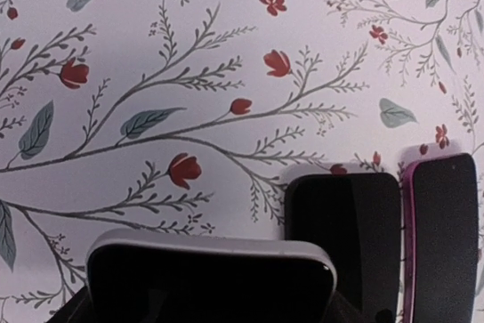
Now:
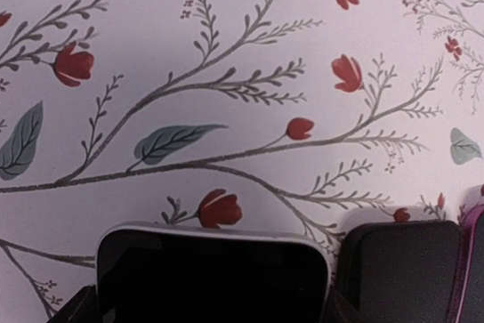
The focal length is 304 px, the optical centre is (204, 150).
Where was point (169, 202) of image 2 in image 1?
[147, 165]
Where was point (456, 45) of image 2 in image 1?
[382, 32]
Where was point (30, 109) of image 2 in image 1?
[44, 107]
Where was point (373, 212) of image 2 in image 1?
[310, 167]
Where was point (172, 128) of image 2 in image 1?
[146, 112]
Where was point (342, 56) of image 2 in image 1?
[273, 51]
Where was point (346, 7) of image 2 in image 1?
[275, 14]
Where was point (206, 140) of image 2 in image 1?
[171, 118]
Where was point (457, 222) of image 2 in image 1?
[397, 177]
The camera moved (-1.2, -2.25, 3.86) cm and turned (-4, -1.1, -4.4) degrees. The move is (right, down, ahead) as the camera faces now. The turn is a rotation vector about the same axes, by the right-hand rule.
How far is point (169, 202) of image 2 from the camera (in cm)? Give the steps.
In image 1: (147, 165)
Lens distortion: small
Without the rotation = (147, 165) rotated by (4, 1.1, 4.4) degrees = (153, 140)
Parallax in y = 140 - 202 = -62 px
Pixels from centre = 140 - 150 = -10 px
Depth = (focal length × move down - pixels from centre × move ahead) / parallax = (304 × (-2.25) - (-10) × 3.86) / (-62) = (-684 - (-38.6)) / (-62) = -645.4 / (-62) = 10.4 cm
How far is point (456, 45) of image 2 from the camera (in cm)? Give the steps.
In image 1: (382, 32)
Lens distortion: too large to triangulate
Depth by eye ≈ 11.9 cm
